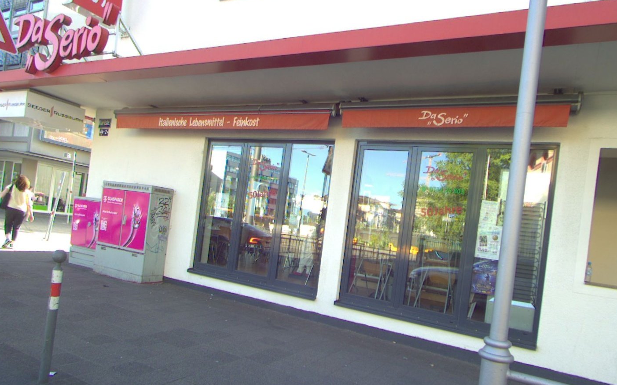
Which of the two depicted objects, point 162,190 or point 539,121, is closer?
point 539,121

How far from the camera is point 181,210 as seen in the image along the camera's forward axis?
26.7 feet

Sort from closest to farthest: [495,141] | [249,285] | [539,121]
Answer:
[539,121]
[495,141]
[249,285]

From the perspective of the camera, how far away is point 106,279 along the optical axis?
7850 mm

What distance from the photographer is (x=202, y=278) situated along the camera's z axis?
302 inches

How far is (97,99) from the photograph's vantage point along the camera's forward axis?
8.77 meters

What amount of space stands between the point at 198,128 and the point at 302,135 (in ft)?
6.23

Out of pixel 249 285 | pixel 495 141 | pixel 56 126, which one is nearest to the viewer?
pixel 495 141

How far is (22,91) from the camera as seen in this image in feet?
29.1

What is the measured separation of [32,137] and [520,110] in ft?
93.0

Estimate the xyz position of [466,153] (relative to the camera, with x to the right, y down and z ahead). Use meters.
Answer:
(2.08, -0.49, 5.75)

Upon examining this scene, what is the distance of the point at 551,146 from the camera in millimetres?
5259

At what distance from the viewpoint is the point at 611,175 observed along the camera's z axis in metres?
6.56

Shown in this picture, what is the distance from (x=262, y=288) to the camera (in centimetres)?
692

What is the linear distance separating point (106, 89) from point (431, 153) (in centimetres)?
580

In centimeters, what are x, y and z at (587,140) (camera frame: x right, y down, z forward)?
(316, -56, 493)

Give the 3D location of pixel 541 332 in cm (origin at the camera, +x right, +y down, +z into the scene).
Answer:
(273, 158, 494)

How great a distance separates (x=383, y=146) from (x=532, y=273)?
2.56 m

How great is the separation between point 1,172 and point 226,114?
26.3 metres

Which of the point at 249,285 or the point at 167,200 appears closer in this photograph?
the point at 249,285

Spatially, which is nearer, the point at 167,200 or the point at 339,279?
the point at 339,279

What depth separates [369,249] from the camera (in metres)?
7.16

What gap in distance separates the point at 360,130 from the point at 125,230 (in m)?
4.72
